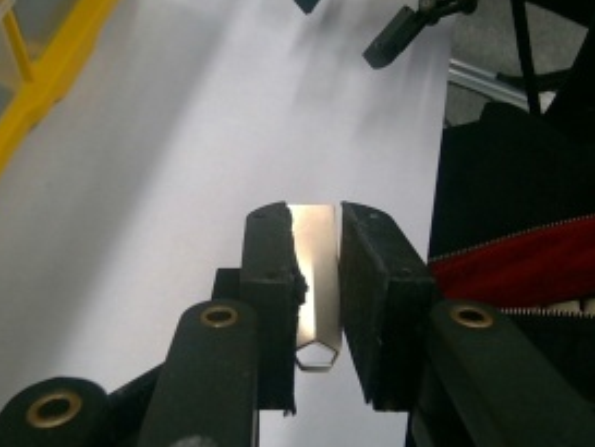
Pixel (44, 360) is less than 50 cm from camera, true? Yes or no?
yes

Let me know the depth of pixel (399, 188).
~34.2 cm

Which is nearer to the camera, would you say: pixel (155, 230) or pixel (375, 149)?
pixel (155, 230)

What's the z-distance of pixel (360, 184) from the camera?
~33.6 cm

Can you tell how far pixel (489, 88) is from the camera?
~135.0 cm

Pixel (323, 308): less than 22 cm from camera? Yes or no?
yes

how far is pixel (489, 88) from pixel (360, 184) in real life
~117.5 cm

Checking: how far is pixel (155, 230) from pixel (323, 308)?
~21.1 cm

